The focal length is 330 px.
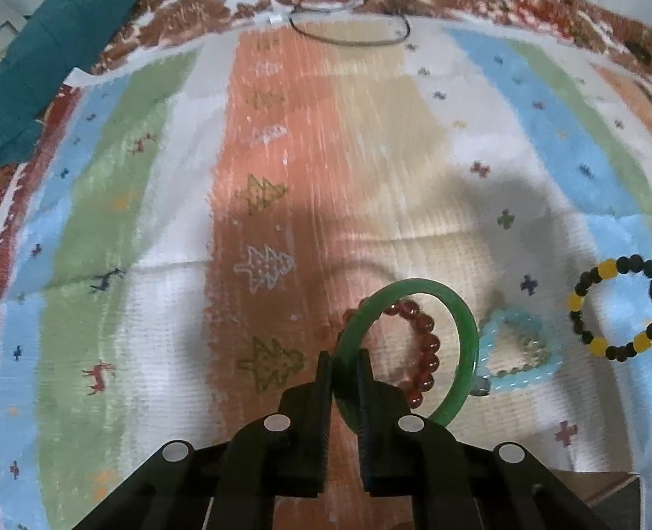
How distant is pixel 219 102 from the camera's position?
314mm

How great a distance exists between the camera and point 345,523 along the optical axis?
14.2 cm

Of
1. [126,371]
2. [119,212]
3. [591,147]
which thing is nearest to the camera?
[126,371]

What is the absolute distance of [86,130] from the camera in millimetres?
334

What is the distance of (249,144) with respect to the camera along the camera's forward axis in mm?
279

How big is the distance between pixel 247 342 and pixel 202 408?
5.1 centimetres

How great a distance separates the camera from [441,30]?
39.9cm

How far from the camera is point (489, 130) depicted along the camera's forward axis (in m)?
0.28

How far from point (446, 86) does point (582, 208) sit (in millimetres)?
202

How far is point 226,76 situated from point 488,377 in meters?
0.41

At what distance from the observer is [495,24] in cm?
43.7

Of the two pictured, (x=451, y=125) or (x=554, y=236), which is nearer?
(x=554, y=236)

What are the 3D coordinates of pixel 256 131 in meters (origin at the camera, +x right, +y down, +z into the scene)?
(-0.067, -0.126, 0.286)

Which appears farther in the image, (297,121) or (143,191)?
(297,121)

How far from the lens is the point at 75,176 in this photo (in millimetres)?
291

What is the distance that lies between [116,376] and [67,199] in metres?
0.23

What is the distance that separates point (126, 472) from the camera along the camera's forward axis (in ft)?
0.51

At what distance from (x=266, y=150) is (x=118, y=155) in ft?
0.59

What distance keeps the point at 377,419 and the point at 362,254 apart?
0.15 metres

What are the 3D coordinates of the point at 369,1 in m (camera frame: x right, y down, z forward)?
(0.071, -0.486, 0.452)

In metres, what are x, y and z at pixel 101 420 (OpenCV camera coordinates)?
(-0.163, 0.108, 0.174)

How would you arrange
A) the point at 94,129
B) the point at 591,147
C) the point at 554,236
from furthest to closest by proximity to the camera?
the point at 94,129 > the point at 591,147 > the point at 554,236

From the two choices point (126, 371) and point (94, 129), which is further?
point (94, 129)
